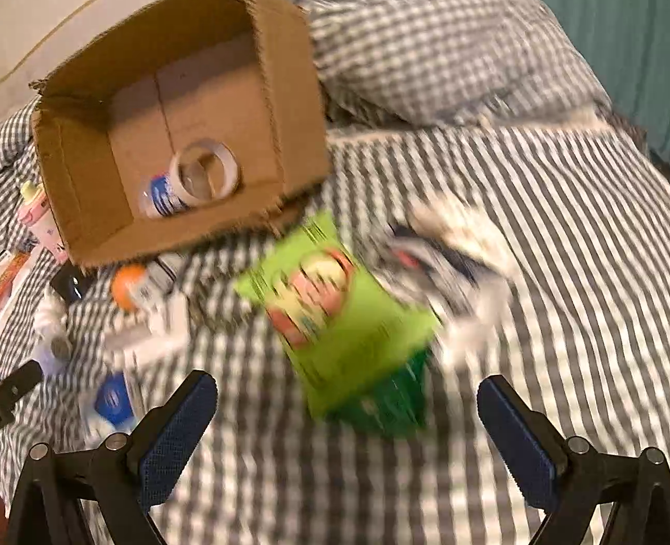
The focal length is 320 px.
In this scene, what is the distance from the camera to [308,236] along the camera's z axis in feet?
0.823

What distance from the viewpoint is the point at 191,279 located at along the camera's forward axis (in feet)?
1.038

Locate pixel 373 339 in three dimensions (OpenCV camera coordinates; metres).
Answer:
(0.024, 0.041, 0.196)

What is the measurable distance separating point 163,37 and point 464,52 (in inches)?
13.82

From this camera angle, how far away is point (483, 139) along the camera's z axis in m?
0.353

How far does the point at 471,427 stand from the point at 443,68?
1.221 ft

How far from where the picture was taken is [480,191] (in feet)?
1.028

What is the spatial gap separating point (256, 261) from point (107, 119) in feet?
1.108

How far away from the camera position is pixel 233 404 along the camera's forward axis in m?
0.224

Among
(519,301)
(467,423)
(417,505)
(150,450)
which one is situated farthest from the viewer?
(519,301)

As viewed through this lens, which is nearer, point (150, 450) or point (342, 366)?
point (150, 450)

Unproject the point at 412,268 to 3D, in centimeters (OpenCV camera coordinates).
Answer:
(5.5, -0.3, 22.3)

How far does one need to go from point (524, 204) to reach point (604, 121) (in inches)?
12.76

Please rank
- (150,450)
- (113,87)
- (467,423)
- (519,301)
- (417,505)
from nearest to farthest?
(150,450), (417,505), (467,423), (519,301), (113,87)

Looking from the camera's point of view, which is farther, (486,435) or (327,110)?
(327,110)

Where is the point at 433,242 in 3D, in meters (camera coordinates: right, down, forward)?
(0.073, -0.023, 0.233)

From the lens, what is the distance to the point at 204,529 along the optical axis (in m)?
0.159

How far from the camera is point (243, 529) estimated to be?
0.160 metres

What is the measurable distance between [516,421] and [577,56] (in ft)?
1.744

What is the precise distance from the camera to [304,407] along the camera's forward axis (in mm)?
213

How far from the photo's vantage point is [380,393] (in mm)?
193

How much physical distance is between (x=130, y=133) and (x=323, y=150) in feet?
0.953

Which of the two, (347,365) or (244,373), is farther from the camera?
(244,373)
